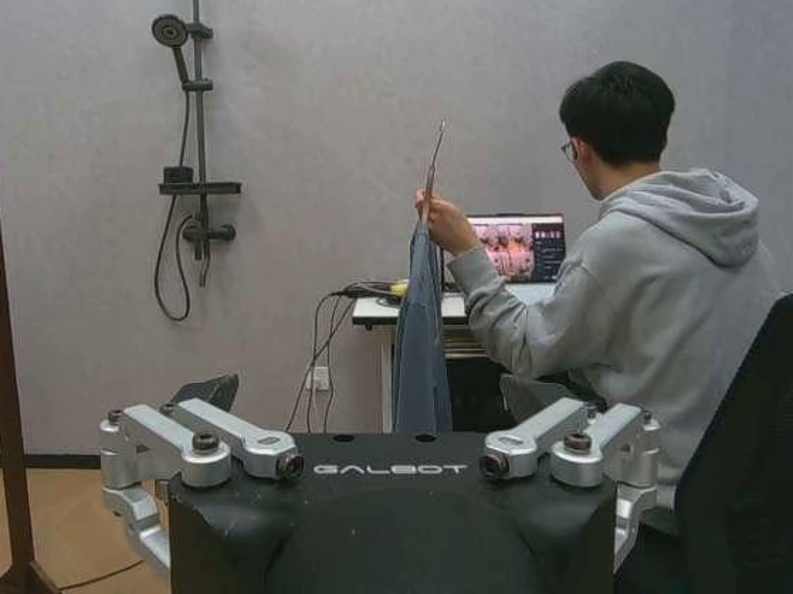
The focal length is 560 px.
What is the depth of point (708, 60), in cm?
186.0
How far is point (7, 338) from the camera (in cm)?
133.0
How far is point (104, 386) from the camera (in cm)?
218.6
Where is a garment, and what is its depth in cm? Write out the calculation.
Pixel: (667, 289)
Opposite edges: (570, 375), (739, 186)
Apparent span = sqrt((739 - 570)^2 + (375 - 186)^2) = 254 px
Actual span ≈ 44.7 cm
Distance = focal length * actual span / apparent span = 560 * 44.7 / 254 = 98.6 cm
